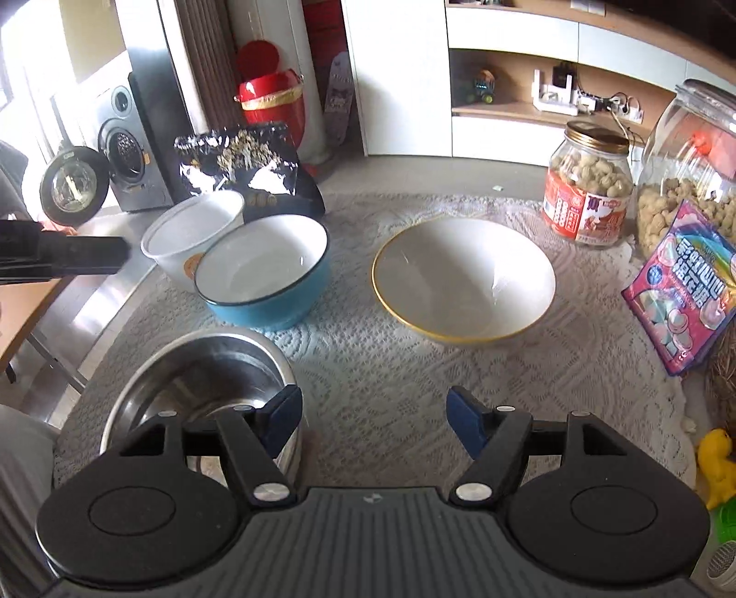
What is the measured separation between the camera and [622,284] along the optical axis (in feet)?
1.07

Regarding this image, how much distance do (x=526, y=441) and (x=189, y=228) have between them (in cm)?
49.3

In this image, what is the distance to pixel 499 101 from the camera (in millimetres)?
1425

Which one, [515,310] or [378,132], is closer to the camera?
[515,310]

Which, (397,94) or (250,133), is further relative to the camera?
(397,94)

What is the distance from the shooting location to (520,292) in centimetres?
28.9

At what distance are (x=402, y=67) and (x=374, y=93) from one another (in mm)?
194

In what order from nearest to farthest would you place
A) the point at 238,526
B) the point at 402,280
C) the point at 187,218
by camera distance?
the point at 238,526 → the point at 402,280 → the point at 187,218

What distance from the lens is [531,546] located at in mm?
40

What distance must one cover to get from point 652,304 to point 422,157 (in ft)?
4.97

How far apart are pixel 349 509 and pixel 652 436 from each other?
0.30m

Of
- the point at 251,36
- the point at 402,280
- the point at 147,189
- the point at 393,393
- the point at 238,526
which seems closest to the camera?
the point at 238,526

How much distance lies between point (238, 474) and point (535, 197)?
4.789 feet

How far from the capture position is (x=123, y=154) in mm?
1473

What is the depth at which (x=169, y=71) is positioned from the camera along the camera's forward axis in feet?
3.35

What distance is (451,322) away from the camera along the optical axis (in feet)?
1.06

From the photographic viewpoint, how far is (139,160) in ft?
4.78

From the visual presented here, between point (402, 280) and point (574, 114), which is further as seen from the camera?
point (574, 114)

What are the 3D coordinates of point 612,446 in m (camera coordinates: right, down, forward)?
(0.058, 0.033, 0.063)

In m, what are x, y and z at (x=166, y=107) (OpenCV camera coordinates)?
(-0.968, -0.944, 1.181)

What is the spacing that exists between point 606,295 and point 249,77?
1.55 m

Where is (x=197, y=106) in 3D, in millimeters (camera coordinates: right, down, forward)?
(-736, -850, 1116)

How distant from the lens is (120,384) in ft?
1.02
